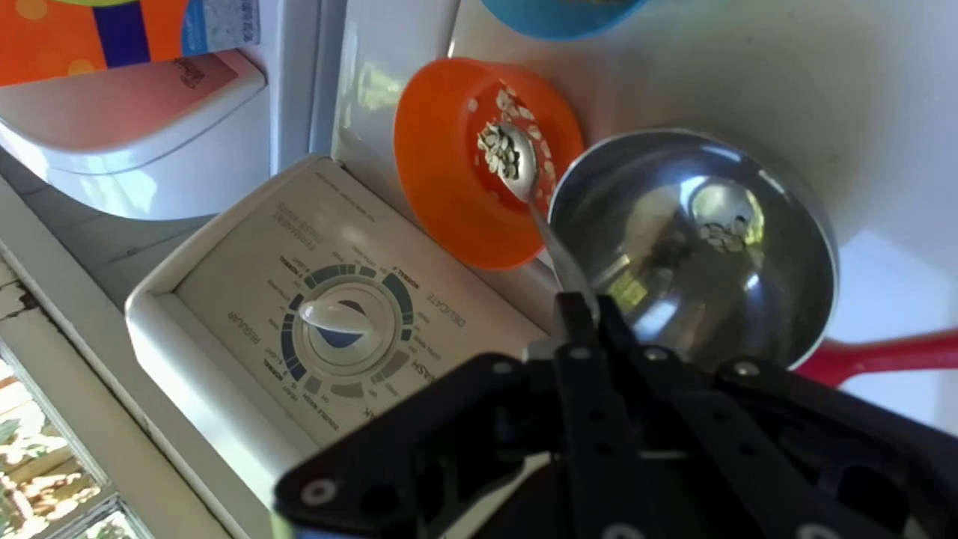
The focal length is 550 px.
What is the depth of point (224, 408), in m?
0.341
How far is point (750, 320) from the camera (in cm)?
23.8
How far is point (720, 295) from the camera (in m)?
0.249
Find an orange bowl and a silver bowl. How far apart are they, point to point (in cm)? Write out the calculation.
Orange bowl: pixel (474, 218), depth: about 35.1 cm
Silver bowl: pixel (686, 219), depth: about 25.9 cm
Offset in the image plane: about 10.2 cm
Depth offset = 35.1 - 25.9 = 9.2 cm
Straight-line distance = sqrt(offset in the image plane^2 + depth offset^2) = sqrt(10.2^2 + 9.2^2) = 13.7 cm
